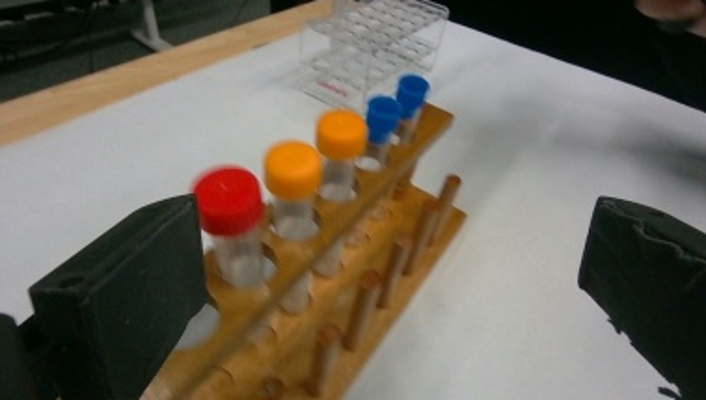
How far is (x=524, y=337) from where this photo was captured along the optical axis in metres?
0.24

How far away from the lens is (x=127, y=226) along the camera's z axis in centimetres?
7.1

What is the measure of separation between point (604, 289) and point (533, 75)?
1.635ft

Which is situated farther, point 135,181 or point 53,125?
point 53,125

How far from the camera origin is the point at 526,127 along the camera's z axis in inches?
16.54

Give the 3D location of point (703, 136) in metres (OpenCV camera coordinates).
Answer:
(0.393, -0.071, 0.448)

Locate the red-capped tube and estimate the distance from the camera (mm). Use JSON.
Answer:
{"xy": [231, 218], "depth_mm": 115}

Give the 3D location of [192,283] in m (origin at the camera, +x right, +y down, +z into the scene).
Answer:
(-0.033, 0.017, 0.083)

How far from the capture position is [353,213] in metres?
0.19

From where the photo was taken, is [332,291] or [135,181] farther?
[135,181]

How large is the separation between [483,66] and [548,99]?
0.10 m

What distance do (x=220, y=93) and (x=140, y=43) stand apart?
64.56 inches

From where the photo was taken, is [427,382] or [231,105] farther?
[231,105]

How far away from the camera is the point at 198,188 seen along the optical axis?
118 millimetres

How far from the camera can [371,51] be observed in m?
0.35

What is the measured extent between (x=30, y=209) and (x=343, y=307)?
223 millimetres

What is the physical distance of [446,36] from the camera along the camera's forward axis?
22.62 inches

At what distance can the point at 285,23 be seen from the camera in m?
0.59
